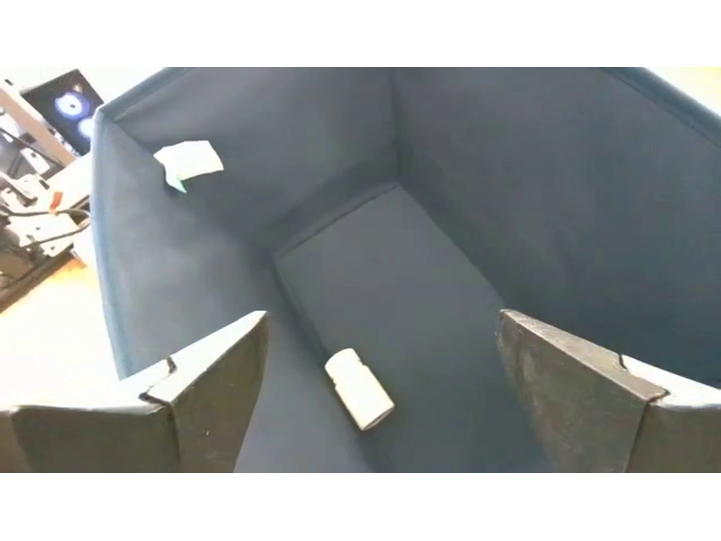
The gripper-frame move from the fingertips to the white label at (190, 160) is 15 cm left, 4 cm up and 22 cm forward.
